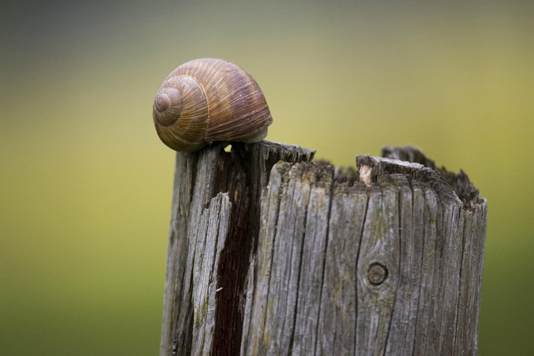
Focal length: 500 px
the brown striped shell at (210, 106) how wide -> Approximately 3.7 cm.
